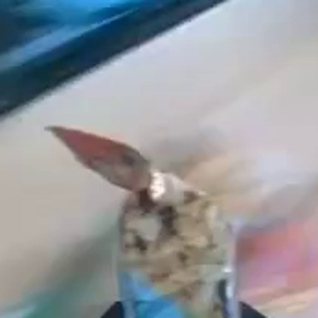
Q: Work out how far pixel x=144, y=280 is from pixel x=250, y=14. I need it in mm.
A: 259
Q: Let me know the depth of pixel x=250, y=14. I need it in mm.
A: 320
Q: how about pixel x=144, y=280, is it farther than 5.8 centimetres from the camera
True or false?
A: True
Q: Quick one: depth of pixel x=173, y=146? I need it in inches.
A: 9.4
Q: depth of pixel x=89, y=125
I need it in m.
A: 0.237
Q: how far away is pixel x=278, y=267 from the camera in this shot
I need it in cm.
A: 20.6
